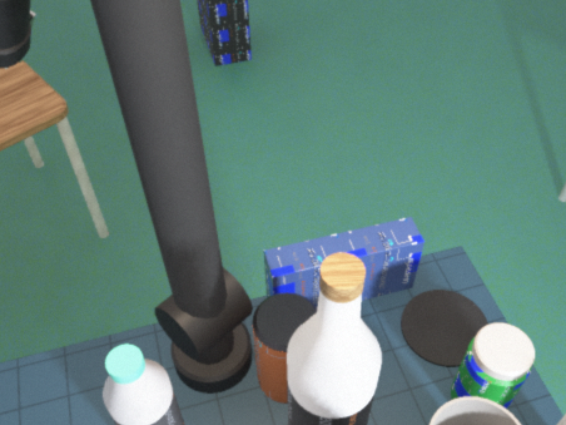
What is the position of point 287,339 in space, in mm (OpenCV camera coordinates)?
(4, 118, 580)

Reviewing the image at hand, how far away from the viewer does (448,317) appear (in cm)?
72.9

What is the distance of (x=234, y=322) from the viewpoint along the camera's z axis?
616mm

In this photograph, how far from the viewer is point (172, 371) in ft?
2.275

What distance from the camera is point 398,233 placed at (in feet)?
2.295

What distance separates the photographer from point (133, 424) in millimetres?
542

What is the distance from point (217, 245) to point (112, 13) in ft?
0.770

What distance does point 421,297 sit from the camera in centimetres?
74.8

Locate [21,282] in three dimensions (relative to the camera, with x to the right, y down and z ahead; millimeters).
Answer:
(-702, 189, 1703)

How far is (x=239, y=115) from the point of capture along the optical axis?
2144 millimetres

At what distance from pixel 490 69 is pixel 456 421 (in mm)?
1957

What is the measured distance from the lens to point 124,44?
1.213 feet

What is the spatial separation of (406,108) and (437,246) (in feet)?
1.978

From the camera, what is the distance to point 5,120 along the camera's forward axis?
56.47 inches

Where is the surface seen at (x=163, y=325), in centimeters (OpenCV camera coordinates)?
(-12.0, 11.3, 62.7)
